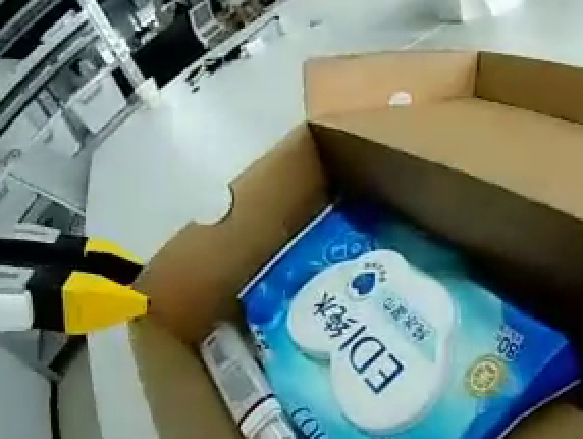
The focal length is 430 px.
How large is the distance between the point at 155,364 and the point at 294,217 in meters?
0.125

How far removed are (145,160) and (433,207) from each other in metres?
0.738

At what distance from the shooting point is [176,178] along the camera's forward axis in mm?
618

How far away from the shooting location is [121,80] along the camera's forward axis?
215.4 cm

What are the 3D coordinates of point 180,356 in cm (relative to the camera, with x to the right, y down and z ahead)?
(-6.9, 7.6, 24.0)

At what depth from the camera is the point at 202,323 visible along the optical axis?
26.6 centimetres

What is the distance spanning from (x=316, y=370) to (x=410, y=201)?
9.4 cm

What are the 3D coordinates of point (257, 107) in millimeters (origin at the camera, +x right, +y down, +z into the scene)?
(-58, -169, 643)

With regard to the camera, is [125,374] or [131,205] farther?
[131,205]

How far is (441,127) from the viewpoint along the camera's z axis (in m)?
0.219

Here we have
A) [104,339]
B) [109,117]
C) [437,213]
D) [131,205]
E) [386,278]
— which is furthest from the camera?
[109,117]

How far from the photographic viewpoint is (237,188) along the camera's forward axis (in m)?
0.252

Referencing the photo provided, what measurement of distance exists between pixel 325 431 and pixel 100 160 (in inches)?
47.60

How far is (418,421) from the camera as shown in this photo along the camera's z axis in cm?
15.0

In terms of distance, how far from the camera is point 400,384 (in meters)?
0.165

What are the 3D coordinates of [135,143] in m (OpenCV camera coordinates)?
(-0.399, -0.189, 1.019)

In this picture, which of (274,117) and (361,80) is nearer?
(361,80)

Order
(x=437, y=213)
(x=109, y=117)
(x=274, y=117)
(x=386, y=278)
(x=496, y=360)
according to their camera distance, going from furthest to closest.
(x=109, y=117) > (x=274, y=117) > (x=386, y=278) > (x=437, y=213) > (x=496, y=360)

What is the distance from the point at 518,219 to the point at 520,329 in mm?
46

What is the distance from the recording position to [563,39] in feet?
1.174

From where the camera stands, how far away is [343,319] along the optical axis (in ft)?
0.691

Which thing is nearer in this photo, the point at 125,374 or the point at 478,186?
the point at 478,186

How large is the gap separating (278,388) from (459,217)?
122 millimetres
